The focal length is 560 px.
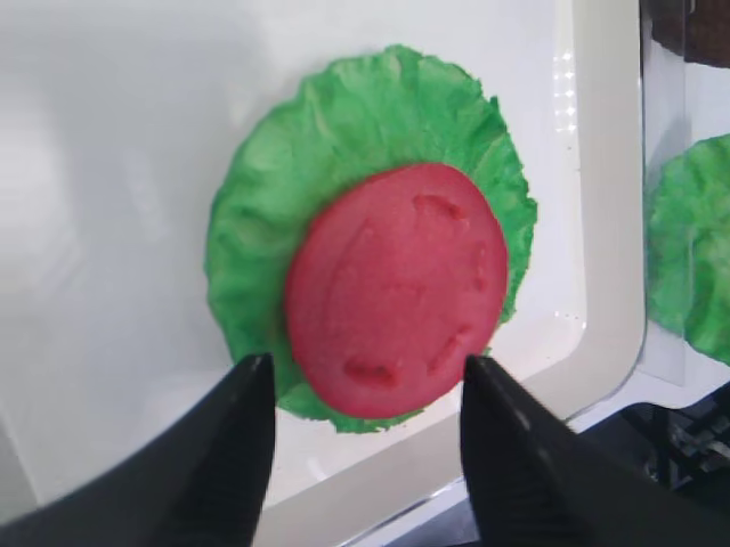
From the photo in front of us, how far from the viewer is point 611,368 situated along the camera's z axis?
0.876ft

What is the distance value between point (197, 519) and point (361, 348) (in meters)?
0.10

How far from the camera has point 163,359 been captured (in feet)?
0.56

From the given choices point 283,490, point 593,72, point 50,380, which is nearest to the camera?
point 50,380

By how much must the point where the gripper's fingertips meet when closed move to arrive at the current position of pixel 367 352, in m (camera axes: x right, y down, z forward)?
(-0.001, 0.003, 0.046)

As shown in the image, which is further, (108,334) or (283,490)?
(283,490)

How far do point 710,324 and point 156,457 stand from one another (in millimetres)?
300

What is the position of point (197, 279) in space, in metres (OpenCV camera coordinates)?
(-0.052, 0.010, 0.171)

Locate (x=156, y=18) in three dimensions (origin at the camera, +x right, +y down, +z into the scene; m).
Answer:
(-0.056, -0.062, 0.151)

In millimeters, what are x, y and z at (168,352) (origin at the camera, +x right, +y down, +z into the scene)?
(-61, 32, 172)

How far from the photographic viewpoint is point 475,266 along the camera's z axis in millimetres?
182

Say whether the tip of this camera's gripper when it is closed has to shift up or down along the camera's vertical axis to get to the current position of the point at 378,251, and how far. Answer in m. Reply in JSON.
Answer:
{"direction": "up", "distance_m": 0.027}

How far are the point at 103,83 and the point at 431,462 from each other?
0.18 meters

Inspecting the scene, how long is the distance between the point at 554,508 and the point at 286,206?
0.11m

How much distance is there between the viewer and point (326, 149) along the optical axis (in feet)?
0.53

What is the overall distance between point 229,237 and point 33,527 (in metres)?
0.10

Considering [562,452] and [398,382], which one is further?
[398,382]

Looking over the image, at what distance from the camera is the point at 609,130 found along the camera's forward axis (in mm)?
247

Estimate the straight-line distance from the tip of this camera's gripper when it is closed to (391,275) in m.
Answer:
0.05

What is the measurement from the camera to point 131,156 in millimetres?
156

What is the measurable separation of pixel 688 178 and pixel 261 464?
0.26 metres

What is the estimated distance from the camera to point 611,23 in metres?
0.23

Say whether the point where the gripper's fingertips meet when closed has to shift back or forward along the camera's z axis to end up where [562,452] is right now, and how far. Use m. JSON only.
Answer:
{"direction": "back", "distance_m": 0.042}

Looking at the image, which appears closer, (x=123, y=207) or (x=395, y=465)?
(x=123, y=207)

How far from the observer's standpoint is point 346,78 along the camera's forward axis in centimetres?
15.7

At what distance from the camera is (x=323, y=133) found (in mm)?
158

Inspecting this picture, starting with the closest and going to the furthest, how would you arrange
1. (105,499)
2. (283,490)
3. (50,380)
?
(105,499) → (50,380) → (283,490)
